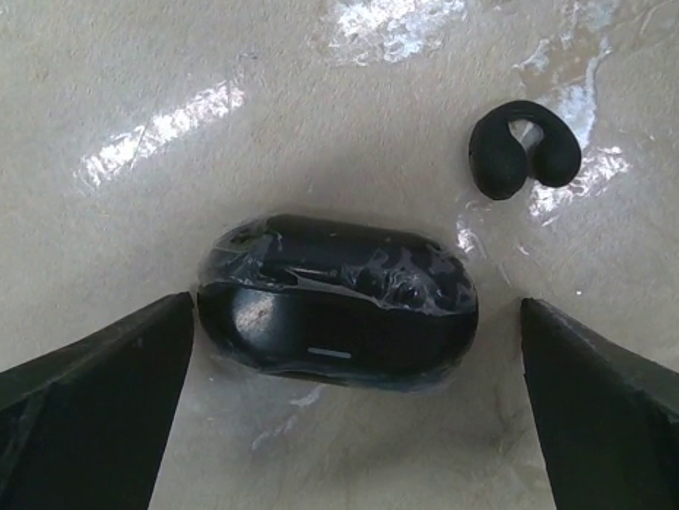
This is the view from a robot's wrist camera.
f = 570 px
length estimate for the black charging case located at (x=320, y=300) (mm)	64
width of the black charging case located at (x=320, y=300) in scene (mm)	37
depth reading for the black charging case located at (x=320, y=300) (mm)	127
